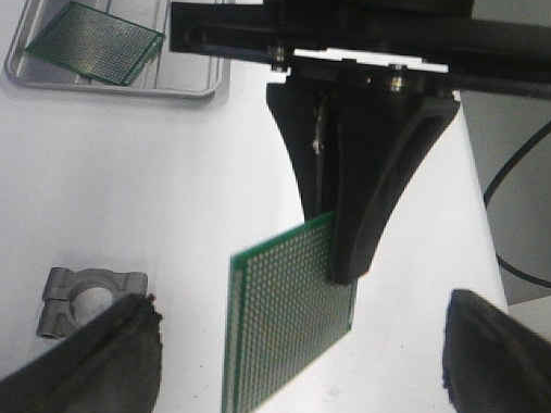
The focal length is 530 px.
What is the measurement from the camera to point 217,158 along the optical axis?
36.1 cm

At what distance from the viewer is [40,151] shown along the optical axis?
354 mm

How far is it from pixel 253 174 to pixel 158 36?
138 millimetres

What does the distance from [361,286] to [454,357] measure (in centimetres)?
21.8

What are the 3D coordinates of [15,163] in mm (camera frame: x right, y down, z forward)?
(-165, -27, 348)

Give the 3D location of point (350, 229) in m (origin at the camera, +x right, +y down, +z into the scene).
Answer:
(0.025, 0.008, 0.176)

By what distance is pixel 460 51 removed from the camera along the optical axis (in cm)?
14.8

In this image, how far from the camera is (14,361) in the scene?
28.9 cm

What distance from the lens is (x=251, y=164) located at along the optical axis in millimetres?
360

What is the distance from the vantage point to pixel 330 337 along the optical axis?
0.203m

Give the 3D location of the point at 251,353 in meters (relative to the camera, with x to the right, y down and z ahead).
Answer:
(-0.007, 0.044, 0.159)

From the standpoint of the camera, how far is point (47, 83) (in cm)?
36.8

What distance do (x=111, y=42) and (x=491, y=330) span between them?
375mm

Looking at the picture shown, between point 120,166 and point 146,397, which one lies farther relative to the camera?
point 120,166

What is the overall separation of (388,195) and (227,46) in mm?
77

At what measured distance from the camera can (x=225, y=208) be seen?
13.48 inches

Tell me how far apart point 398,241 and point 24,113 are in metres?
0.262

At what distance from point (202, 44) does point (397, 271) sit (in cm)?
19.5

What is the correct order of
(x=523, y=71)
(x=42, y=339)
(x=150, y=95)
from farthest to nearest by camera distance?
(x=150, y=95) > (x=42, y=339) > (x=523, y=71)

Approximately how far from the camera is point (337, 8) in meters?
0.149

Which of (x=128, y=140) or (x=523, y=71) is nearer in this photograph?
(x=523, y=71)

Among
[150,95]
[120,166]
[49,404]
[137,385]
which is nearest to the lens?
[49,404]
